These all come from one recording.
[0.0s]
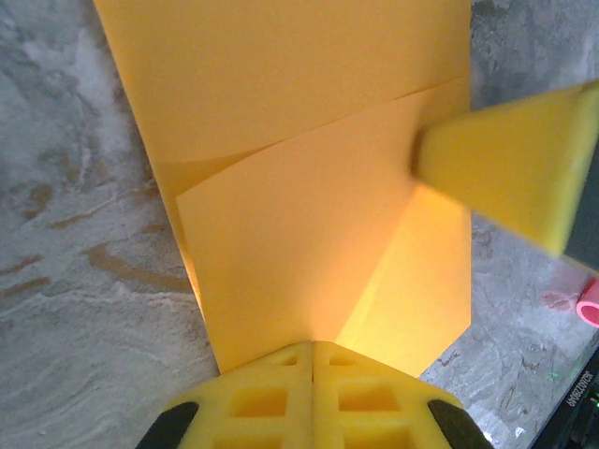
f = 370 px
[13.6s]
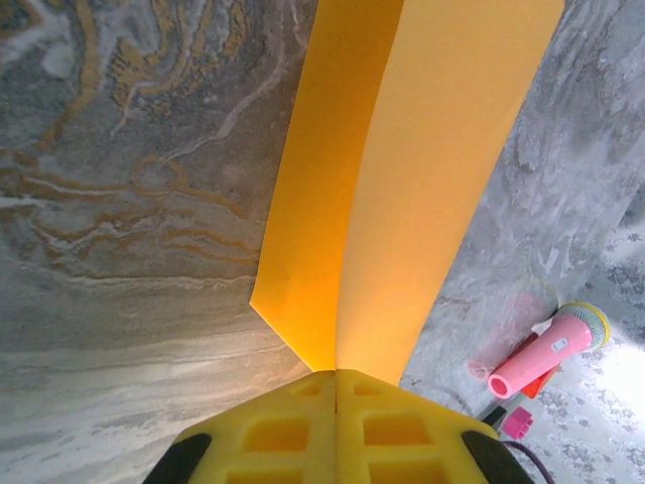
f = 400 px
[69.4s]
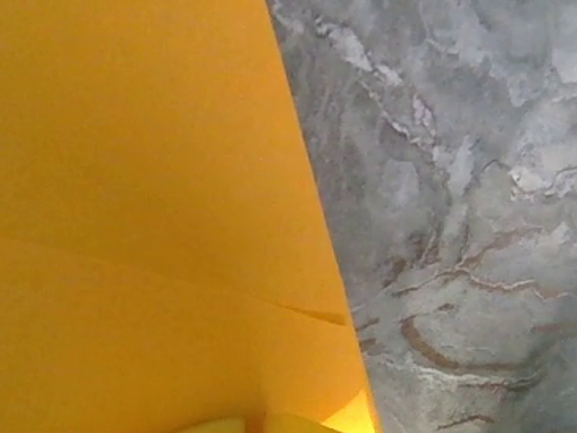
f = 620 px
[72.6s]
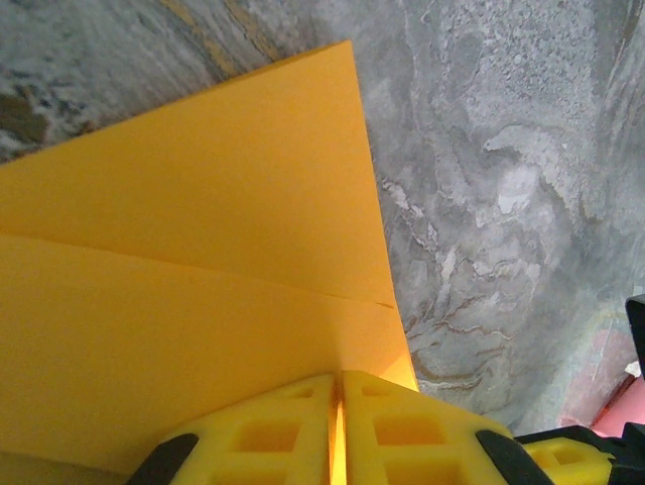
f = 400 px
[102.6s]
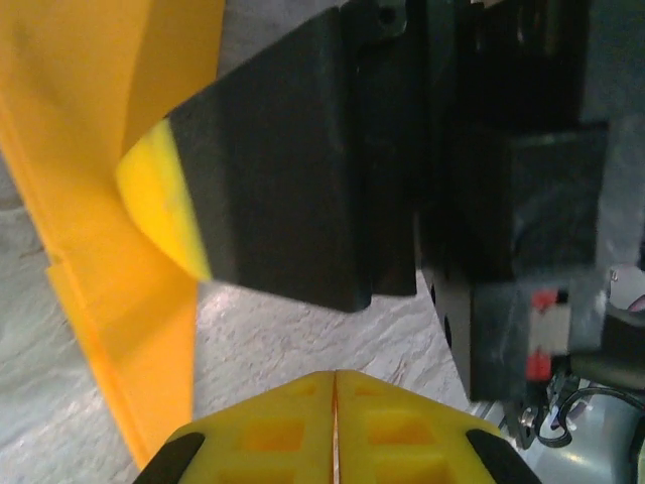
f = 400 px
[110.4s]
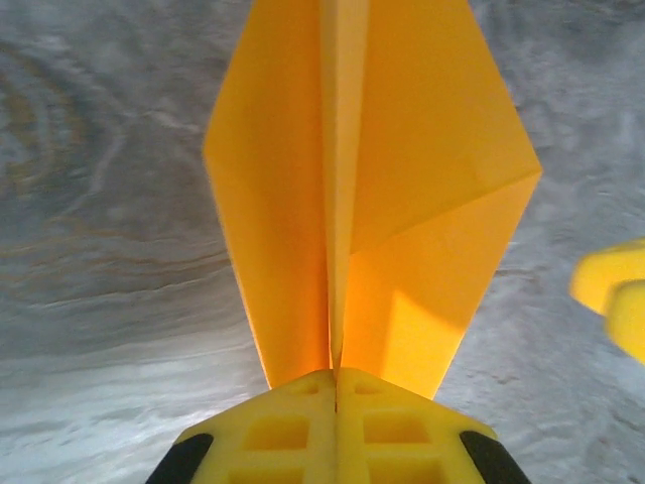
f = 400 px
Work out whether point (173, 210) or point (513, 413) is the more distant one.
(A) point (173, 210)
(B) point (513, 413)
(B)
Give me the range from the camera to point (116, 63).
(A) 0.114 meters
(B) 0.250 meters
(A)
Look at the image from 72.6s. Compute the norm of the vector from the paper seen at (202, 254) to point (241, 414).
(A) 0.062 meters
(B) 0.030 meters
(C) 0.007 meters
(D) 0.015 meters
(B)
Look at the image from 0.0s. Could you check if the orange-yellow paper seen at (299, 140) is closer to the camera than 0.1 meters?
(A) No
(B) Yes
(B)
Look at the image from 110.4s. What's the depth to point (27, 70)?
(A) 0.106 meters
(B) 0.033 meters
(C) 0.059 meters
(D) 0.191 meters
(A)
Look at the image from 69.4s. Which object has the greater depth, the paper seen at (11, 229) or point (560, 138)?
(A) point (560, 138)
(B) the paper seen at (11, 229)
(A)
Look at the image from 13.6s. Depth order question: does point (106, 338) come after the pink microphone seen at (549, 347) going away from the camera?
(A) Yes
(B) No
(B)
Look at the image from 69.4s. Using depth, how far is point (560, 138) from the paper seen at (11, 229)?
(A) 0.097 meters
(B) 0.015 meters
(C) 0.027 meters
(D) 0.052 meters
(A)
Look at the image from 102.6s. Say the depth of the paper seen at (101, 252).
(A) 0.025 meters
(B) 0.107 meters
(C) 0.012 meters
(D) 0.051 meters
(B)
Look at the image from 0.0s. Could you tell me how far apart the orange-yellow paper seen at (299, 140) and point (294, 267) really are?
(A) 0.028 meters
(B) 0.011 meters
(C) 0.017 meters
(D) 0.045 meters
(A)
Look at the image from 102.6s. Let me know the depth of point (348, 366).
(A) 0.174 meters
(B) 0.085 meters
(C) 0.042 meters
(A)
